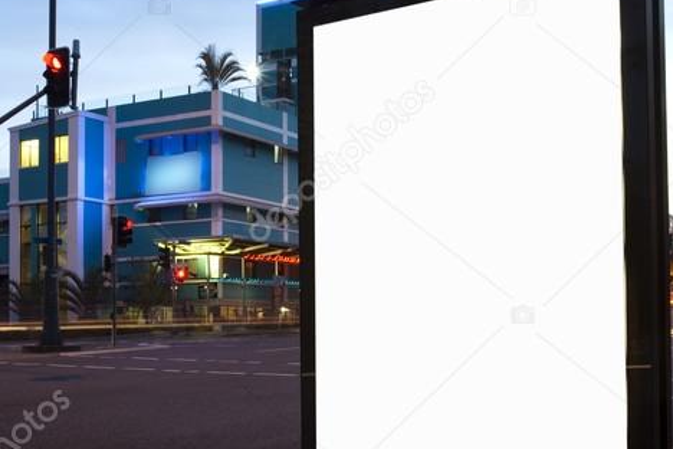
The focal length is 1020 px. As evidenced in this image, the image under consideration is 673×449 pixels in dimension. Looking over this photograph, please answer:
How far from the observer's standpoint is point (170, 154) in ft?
220

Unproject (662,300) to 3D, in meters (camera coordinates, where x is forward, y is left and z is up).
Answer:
(3.38, -1.05, -0.25)

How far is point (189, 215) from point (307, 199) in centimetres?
6340

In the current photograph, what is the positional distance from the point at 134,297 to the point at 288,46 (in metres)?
25.5

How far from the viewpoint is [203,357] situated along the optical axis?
85.2 feet

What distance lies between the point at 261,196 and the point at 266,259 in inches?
174

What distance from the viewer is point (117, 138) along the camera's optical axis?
69.0 meters

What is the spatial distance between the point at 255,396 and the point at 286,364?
724cm

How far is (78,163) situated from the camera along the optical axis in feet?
214

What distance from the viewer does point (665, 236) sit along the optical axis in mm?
3462

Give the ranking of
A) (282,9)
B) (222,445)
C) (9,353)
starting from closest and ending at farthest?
(222,445) < (9,353) < (282,9)

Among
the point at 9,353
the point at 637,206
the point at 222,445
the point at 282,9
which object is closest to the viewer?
the point at 637,206

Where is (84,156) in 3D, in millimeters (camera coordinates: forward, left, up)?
(65672, 16555, 4479)

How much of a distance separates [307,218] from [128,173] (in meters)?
66.3

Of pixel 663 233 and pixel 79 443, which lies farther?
pixel 79 443

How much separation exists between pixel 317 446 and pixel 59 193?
6584 cm

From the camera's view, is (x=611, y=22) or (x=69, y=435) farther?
(x=69, y=435)

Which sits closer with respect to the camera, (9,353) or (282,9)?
(9,353)

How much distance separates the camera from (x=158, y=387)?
17147mm

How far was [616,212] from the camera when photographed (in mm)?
3435

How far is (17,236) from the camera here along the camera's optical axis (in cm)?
6976

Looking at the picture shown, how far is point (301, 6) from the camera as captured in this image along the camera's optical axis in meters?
4.30

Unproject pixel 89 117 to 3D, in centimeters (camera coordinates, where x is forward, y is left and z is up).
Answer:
(6611, 1627, 706)
